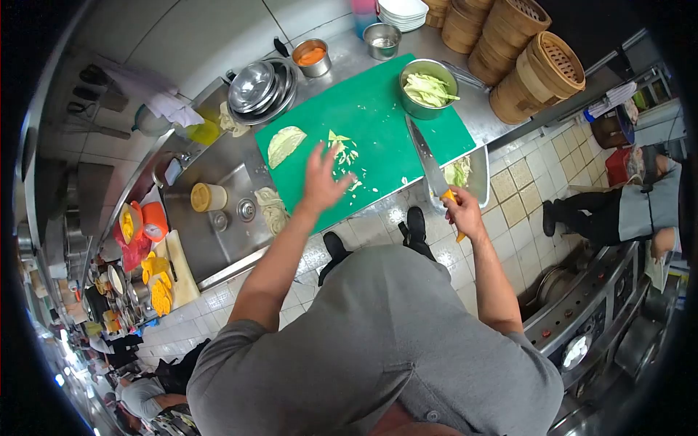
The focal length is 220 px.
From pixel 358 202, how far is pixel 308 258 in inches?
41.93

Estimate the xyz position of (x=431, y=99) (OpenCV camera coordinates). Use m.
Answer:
(0.201, -0.295, 0.511)

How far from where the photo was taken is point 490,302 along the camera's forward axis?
396mm

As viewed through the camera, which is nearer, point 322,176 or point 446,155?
point 322,176

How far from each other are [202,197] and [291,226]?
0.719 meters

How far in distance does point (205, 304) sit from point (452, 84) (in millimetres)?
2481

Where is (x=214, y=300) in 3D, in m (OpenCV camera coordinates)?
(-1.320, 0.832, 1.660)

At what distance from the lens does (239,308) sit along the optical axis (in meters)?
0.333

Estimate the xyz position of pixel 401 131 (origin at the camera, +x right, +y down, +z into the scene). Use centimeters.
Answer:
(13.1, -22.8, 59.8)

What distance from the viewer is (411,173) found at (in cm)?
61.3

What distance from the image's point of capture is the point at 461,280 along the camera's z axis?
1.441 meters

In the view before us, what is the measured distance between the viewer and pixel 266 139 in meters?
0.644

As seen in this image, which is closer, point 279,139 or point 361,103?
point 279,139

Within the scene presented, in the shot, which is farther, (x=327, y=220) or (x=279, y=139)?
(x=327, y=220)

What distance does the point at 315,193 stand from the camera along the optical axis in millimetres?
505

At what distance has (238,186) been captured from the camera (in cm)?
105.4

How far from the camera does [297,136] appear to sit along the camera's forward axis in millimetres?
583

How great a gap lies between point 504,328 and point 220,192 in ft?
4.055

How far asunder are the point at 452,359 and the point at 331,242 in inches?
53.39

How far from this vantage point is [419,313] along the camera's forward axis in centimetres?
25.5

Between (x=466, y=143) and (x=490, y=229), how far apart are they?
1.042 meters
